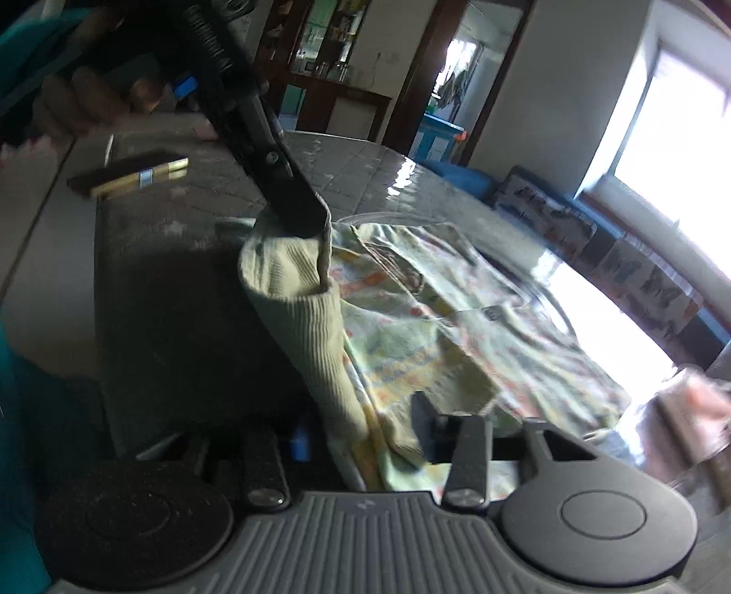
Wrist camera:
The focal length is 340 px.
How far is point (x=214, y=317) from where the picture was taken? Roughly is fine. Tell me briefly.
About 8 in.
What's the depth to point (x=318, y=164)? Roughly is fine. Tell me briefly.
21 in, roughly.
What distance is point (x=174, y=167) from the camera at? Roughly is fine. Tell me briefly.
14 in, roughly.
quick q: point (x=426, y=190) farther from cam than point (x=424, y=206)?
Yep.
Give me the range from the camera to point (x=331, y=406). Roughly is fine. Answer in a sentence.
The depth is 5 in.
